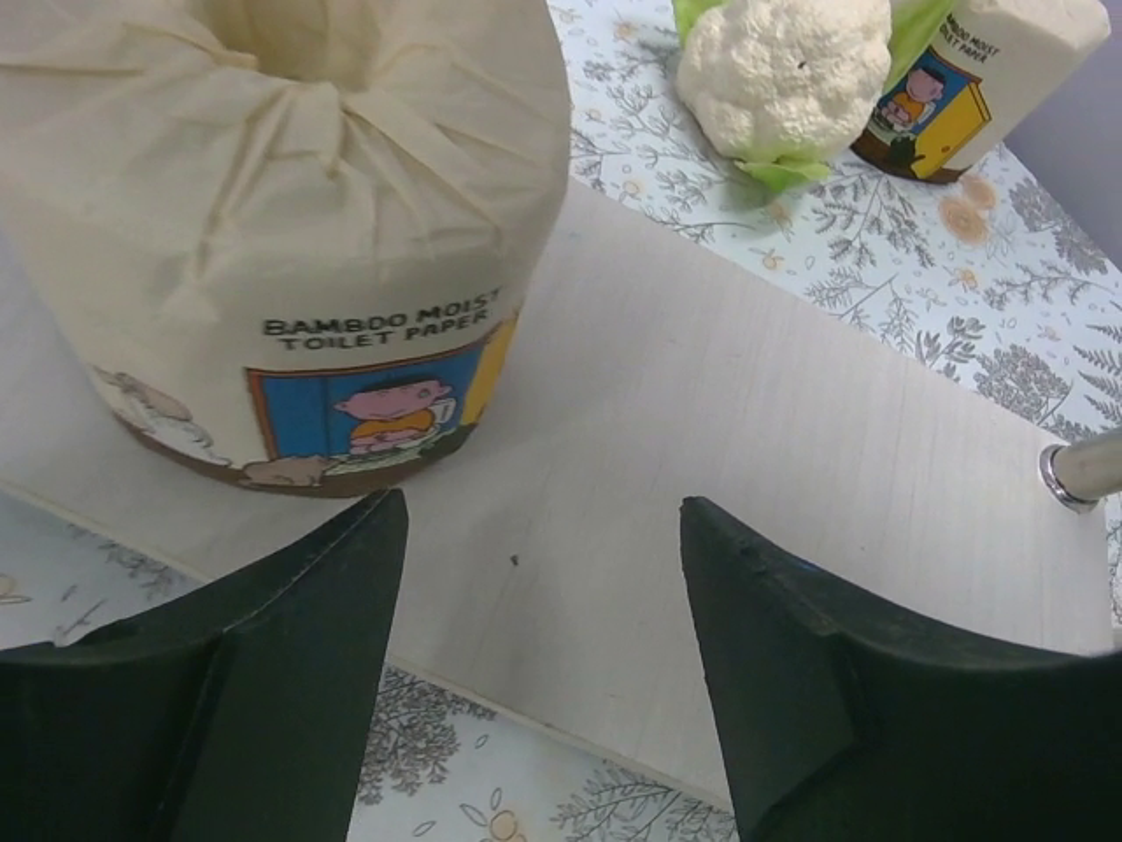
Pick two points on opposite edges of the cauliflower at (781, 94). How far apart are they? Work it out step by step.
Actual size ≈ 11.0 cm
Edges: (681, 94), (879, 94)
Size in the image = 879 - 681 = 198 px
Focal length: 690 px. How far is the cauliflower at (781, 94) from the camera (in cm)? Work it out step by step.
Distance = focal length × actual size / size in the image = 690 × 11.0 / 198 = 38.3 cm
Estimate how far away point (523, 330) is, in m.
0.24
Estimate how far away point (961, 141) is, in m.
0.43
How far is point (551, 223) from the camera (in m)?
0.13
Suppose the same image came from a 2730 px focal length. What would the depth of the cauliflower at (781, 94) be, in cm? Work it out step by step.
Distance = focal length × actual size / size in the image = 2730 × 11.0 / 198 = 151.7 cm
